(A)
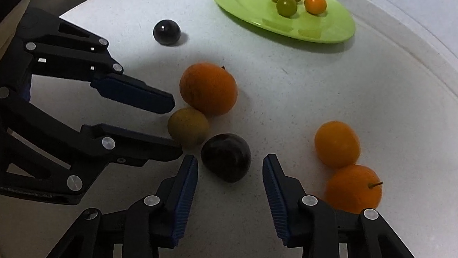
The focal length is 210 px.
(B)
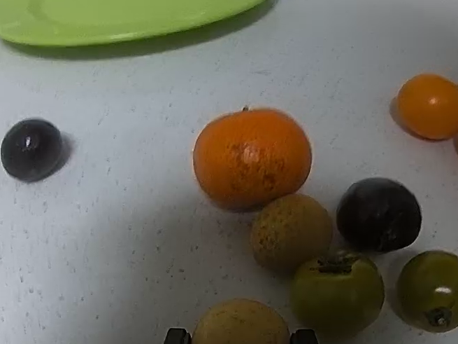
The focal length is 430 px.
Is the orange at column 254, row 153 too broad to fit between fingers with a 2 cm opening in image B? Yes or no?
yes
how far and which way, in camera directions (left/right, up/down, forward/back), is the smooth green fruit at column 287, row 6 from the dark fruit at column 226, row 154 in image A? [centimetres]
8 cm to the right, 15 cm up, 14 cm forward
